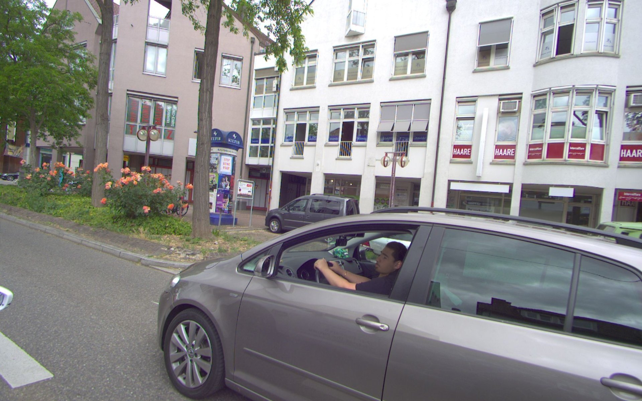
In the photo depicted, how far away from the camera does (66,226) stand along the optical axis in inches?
354

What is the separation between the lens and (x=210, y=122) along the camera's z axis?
881 centimetres

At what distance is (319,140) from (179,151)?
10590 mm

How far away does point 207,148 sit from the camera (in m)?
8.77

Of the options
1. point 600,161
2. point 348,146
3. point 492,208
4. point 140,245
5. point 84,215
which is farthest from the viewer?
point 348,146

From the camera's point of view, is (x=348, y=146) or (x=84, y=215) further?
(x=348, y=146)

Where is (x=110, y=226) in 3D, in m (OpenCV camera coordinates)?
(-5.62, 0.44, 8.74)

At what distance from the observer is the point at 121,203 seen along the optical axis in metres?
9.03

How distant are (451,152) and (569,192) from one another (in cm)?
506

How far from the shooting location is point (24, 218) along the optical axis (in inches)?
396

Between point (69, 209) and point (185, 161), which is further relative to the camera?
point (185, 161)

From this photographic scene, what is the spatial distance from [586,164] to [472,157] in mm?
4249

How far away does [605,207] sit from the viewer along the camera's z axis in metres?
13.1

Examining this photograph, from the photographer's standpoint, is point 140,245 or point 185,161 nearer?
point 140,245

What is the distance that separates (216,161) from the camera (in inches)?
581

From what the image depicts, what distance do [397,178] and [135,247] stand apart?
1395cm

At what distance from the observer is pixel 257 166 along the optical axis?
25.2 m

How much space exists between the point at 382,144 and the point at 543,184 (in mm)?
7585

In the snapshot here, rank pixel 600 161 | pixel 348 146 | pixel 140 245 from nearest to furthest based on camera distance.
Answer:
pixel 140 245
pixel 600 161
pixel 348 146

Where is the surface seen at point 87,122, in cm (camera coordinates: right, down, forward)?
(-1685, -596, 2361)

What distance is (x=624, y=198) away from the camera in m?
12.9

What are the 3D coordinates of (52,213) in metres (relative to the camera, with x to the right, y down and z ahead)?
(-8.57, 0.13, 10.49)

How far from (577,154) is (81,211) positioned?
18185mm
